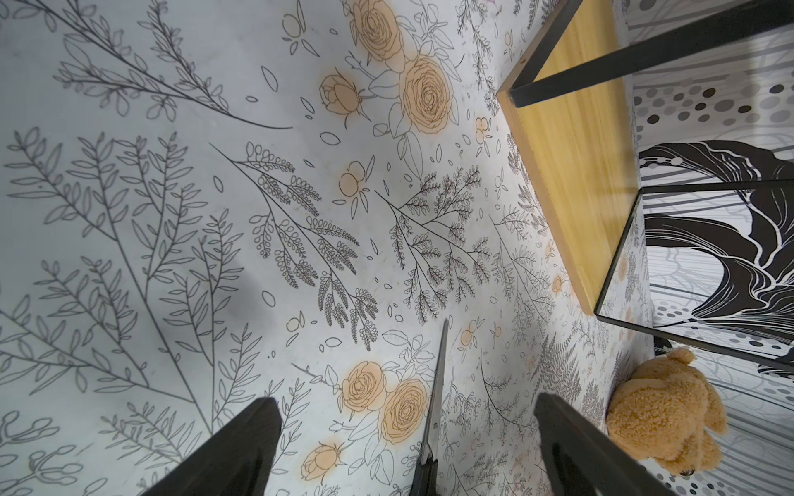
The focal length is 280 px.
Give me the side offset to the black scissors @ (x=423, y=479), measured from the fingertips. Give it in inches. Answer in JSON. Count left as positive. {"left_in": -0.6}
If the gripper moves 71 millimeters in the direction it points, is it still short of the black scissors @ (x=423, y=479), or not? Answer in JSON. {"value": false}
